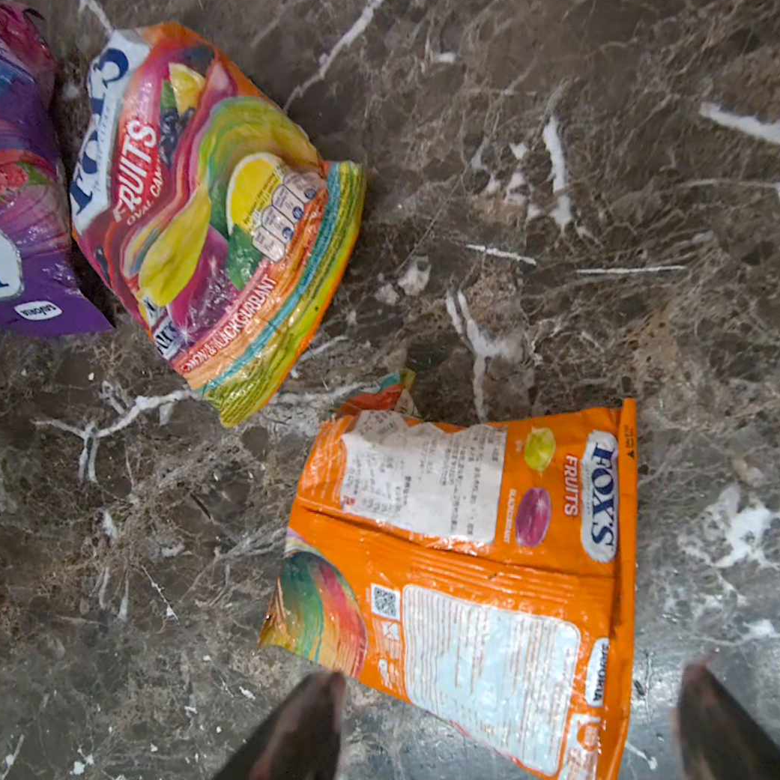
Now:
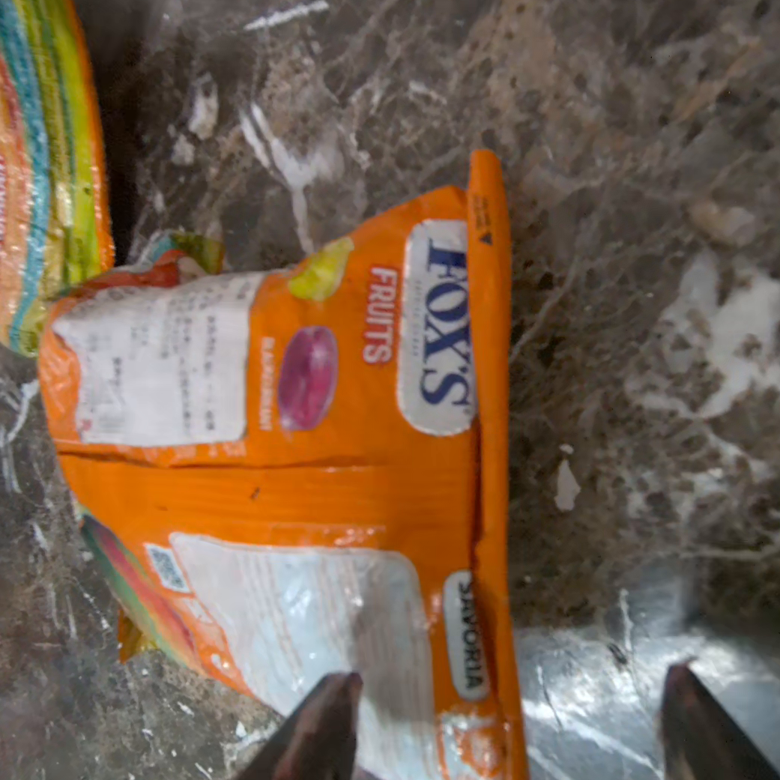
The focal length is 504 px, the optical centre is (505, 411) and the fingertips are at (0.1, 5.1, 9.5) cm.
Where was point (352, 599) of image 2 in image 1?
[533, 643]
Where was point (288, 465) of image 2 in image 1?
[517, 564]
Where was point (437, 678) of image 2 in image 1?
[575, 693]
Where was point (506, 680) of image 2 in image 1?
[615, 699]
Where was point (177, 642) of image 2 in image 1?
[341, 647]
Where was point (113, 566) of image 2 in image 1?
[317, 589]
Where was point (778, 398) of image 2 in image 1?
[757, 566]
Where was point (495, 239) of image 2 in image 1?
[634, 453]
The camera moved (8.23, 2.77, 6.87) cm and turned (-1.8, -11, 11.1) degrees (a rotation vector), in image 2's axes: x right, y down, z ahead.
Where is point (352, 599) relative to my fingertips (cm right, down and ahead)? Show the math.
In image 1: (533, 643)
Lens distortion: small
Corrected for the turn = (533, 643) rotated by (1.8, 11, -11.1) degrees = (675, 613)
Shift in x = 675 - 352 = 323 px
Pixels from centre = 675 - 505 = 170 px
Depth = (focal length * move right - pixels from centre * move ahead) / shift = (504 * 8.23 - 170 * 6.87) / 323 = (4147.92 - 1167.9) / 323 = 2980.02 / 323 = 9.2 cm
Right of the camera ~ -2.8 cm
Down from the camera ~ 3.2 cm
From the fingertips = (right, down, depth) - fingertips = (-2.8, 3.2, 9.2) - (0.1, 5.1, 9.5) = (-2.9, -1.9, -0.3) cm
If I closed now, would that point be between the fingertips? maybe
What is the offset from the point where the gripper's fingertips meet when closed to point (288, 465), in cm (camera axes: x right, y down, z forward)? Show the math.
In image 1: (517, 564)
Lens distortion: small
Corrected for the turn = (517, 564) rotated by (1.8, 11, -11.1) degrees = (643, 536)
Shift in x = 643 - 288 = 355 px
Pixels from centre = 643 - 505 = 138 px
Depth = (focal length * move right - pixels from centre * move ahead) / shift = (504 * 8.23 - 138 * 6.87) / 355 = (4147.92 - 948.06) / 355 = 3199.86 / 355 = 9.0 cm
Right of the camera = (x - centre x) * depth / focal length = (288 - 505) * 9.0 / 504 = -3.9 cm
Down from the camera = (y - centre y) * depth / focal length = (465 - 411) * 9.0 / 504 = 1.0 cm
From the fingertips = (right, down, depth) - fingertips = (-3.9, 1.0, 9.0) - (0.1, 5.1, 9.5) = (-4.0, -4.1, -0.5) cm
If I closed now, would that point be between the fingertips? no
